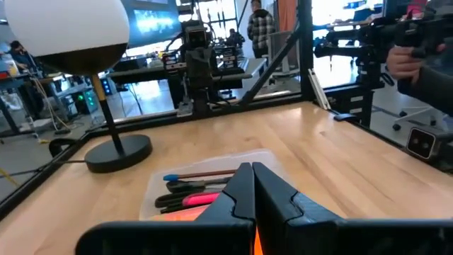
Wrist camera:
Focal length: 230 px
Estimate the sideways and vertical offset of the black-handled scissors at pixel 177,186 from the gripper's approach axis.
94 mm to the left; 159 mm down
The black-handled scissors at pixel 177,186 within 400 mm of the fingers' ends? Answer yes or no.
yes
